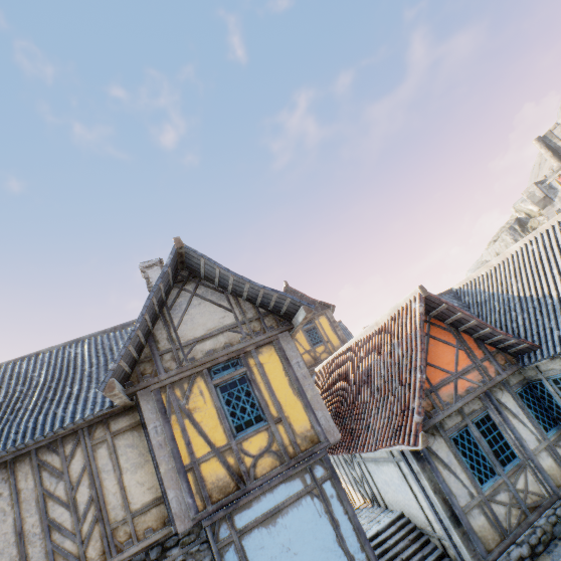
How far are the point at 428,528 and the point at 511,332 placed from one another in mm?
5908

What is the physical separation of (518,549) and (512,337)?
4.80 m

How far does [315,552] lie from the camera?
6.57m

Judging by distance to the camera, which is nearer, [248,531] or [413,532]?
[248,531]

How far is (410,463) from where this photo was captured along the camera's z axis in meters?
7.89

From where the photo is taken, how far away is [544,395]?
9168mm

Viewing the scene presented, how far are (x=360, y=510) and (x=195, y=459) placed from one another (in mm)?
6779

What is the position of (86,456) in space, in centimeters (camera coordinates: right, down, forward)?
(-446, 408, 725)

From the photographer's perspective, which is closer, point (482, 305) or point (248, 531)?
point (248, 531)

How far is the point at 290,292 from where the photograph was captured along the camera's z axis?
2317 centimetres

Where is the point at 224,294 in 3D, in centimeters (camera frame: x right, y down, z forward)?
(-158, 41, 897)

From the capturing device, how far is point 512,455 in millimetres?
8290

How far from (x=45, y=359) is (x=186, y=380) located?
5241 mm

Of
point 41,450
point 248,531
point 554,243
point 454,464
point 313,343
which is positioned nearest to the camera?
point 248,531

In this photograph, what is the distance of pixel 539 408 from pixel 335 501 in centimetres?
653

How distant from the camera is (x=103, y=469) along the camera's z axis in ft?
23.7

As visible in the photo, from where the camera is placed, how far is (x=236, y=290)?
8.81 metres

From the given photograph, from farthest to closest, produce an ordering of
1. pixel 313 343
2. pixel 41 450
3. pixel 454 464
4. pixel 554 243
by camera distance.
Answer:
pixel 313 343 → pixel 554 243 → pixel 454 464 → pixel 41 450

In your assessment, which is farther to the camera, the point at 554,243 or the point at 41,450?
the point at 554,243

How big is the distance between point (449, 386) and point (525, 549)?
3.64 metres

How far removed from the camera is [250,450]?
7292 millimetres

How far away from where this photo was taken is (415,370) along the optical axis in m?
7.78

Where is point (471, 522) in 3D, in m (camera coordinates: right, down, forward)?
(4.36, 5.57, 7.32)
